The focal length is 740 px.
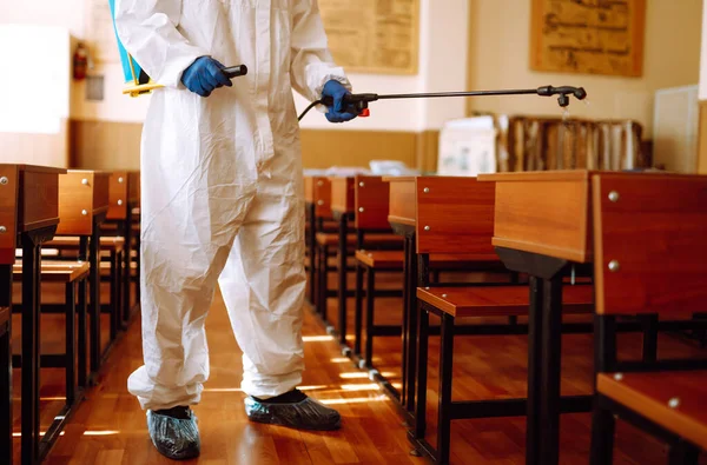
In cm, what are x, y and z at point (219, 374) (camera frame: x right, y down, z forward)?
(-49, 52, 270)

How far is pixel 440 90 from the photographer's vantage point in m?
6.26

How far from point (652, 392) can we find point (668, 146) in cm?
595

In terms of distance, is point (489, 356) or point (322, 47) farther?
point (489, 356)

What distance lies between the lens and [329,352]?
10.1 ft

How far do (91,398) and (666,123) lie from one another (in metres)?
5.61

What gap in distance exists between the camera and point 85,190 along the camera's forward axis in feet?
7.71

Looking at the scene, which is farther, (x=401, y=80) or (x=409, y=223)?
(x=401, y=80)

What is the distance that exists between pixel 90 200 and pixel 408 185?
1025 mm

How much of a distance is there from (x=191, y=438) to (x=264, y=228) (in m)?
0.57

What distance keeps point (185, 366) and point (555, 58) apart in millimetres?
5364

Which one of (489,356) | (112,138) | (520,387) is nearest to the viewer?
(520,387)

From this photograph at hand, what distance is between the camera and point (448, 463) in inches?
71.2

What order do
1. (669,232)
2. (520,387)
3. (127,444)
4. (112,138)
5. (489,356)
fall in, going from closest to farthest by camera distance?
1. (669,232)
2. (127,444)
3. (520,387)
4. (489,356)
5. (112,138)

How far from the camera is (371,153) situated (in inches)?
248

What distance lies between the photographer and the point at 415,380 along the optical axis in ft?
7.65

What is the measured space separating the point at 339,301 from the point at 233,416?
120cm

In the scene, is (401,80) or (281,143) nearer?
(281,143)

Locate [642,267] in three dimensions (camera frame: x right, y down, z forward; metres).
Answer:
(0.43, 0.05, 1.10)

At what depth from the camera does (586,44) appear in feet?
21.3

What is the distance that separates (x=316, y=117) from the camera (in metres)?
6.23

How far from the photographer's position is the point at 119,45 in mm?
1941

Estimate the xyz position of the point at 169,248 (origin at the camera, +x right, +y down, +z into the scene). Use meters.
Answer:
(-0.46, 0.04, 1.85)
